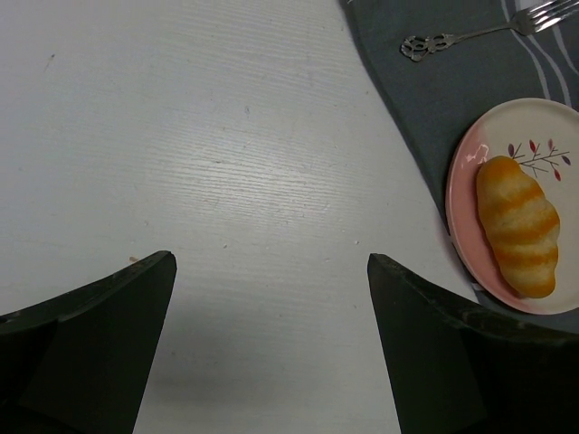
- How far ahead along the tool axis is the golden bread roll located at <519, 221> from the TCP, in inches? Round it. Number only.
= 4
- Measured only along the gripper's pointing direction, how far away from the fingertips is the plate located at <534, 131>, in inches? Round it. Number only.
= 8
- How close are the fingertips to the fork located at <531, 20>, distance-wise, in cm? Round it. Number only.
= 41
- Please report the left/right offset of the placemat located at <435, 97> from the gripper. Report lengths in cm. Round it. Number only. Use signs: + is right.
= 15
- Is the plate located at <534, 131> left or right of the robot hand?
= right
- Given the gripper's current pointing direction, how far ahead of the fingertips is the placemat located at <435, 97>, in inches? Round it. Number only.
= 9
